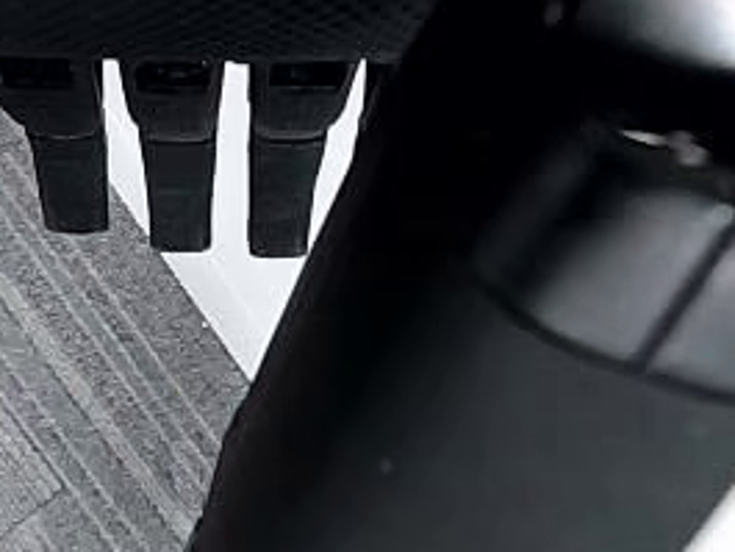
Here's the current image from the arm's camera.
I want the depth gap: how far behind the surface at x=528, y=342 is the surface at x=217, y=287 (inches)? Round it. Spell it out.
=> nineteen inches
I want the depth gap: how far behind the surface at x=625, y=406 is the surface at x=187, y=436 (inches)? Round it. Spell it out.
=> twenty-one inches
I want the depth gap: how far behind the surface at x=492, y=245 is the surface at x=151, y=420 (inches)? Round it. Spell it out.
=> twenty-one inches
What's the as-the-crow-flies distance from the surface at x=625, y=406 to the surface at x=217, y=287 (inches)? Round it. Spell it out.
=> twenty inches
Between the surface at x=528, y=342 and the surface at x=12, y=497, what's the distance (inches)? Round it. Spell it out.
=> twenty-two inches
